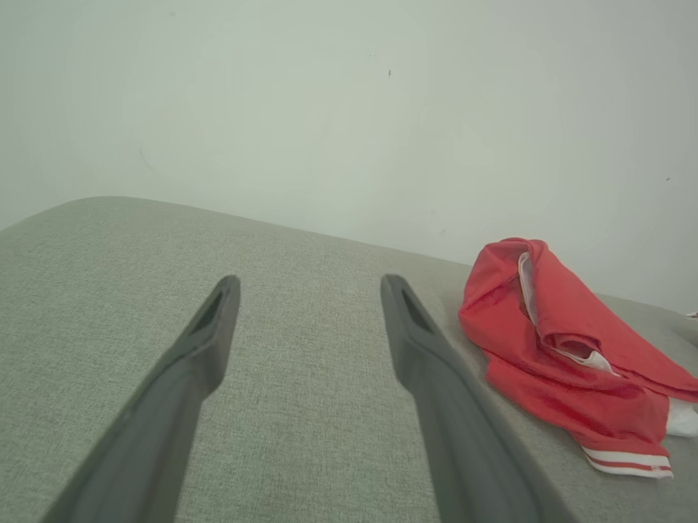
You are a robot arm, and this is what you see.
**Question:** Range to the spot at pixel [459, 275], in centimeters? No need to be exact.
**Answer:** around 50cm

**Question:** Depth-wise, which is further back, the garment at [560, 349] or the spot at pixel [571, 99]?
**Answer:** the spot at pixel [571, 99]

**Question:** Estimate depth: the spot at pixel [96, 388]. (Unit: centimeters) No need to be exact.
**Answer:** around 20cm

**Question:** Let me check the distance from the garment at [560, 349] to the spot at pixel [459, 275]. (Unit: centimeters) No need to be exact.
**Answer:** around 22cm

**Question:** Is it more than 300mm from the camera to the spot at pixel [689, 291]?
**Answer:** yes

